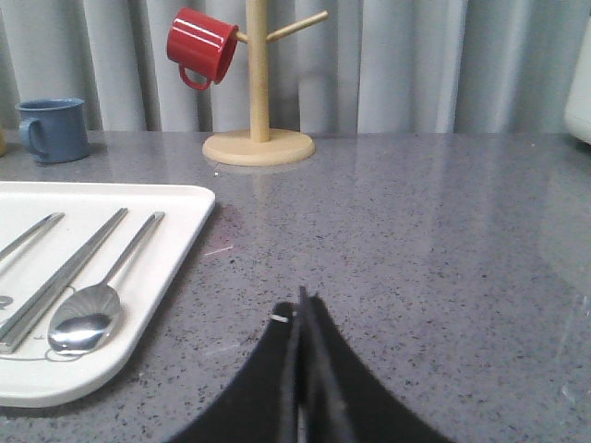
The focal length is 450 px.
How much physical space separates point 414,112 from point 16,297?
585mm

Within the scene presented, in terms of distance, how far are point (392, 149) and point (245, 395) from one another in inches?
23.00

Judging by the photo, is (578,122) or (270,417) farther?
(578,122)

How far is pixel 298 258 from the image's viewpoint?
34.0 cm

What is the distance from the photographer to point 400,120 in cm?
69.7

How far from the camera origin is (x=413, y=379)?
22.7 centimetres

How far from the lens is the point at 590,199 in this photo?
0.449m

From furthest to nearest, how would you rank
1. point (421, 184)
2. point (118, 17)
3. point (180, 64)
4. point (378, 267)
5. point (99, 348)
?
point (118, 17)
point (180, 64)
point (421, 184)
point (378, 267)
point (99, 348)

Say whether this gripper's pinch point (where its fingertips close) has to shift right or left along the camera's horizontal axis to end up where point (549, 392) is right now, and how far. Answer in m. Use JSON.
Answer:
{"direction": "right", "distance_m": 0.120}

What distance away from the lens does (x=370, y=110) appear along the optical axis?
68.5 cm

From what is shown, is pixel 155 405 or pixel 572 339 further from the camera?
pixel 572 339

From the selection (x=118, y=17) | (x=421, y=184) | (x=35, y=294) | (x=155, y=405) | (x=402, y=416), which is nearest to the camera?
(x=402, y=416)

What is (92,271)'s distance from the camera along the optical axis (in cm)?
32.2

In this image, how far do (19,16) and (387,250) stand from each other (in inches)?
24.89

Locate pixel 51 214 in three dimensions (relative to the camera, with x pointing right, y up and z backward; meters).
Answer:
(-0.214, -0.003, -0.406)

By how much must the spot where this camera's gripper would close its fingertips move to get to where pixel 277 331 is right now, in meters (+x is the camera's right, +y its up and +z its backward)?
(-0.006, 0.007, 0.021)

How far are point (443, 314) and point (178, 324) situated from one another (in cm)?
15.9

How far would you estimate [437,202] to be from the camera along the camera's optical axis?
17.41 inches

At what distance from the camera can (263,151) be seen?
0.573 meters

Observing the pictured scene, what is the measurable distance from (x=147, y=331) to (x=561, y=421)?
0.699ft

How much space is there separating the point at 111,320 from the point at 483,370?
0.661 feet

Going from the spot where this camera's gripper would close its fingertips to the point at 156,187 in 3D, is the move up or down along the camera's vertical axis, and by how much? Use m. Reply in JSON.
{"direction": "up", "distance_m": 0.054}

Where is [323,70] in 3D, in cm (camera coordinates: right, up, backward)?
(4.6, 20.6, -67.0)

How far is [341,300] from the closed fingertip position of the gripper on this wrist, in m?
0.178

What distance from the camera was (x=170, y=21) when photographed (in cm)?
65.3

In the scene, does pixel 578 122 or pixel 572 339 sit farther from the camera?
pixel 578 122

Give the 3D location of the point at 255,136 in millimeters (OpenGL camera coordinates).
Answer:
(-50, 100, -610)
